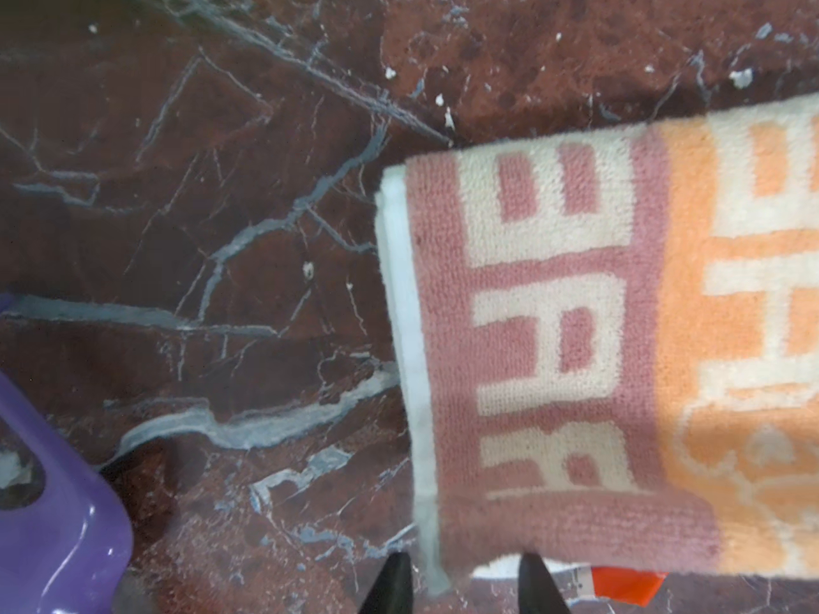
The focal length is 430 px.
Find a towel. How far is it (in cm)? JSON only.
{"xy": [738, 325], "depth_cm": 11.9}
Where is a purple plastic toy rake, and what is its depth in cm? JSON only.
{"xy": [32, 574], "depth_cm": 12.3}
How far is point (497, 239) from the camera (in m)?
0.106
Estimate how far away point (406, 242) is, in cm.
10.5
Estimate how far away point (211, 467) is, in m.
0.141
